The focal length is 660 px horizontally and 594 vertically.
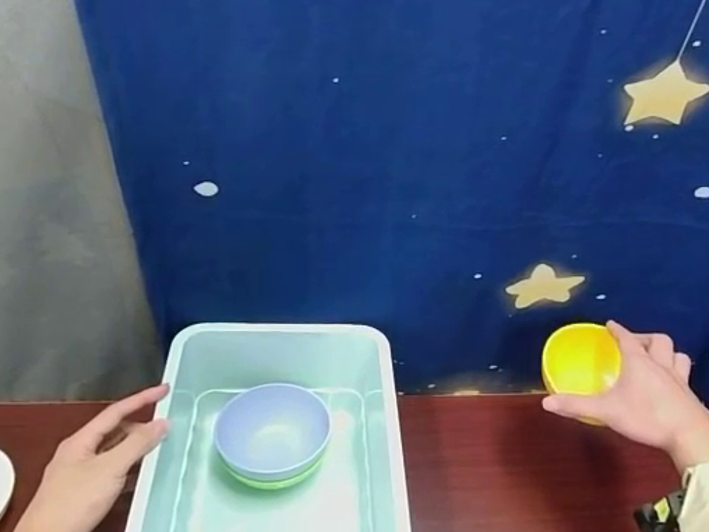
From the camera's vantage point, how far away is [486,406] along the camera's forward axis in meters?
0.786

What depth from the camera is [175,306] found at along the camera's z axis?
649 mm

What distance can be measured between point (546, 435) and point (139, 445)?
44.2 cm

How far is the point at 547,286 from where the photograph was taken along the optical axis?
663 millimetres

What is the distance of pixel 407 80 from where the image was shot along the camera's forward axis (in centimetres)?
47.8

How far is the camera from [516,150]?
0.522m

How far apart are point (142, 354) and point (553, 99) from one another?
493mm

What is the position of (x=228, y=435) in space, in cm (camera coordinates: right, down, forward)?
(-12.0, 18.0, 66.5)

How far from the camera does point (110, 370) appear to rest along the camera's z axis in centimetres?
71.8

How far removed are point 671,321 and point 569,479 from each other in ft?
0.728

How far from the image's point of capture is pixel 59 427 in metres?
0.736

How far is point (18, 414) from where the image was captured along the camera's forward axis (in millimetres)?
761

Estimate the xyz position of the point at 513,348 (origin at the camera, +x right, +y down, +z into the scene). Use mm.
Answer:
(179, 102, 739)

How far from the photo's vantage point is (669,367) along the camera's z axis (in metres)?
0.558

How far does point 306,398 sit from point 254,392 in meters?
0.053

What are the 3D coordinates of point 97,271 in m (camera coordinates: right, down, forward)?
(-0.229, 0.004, 0.611)
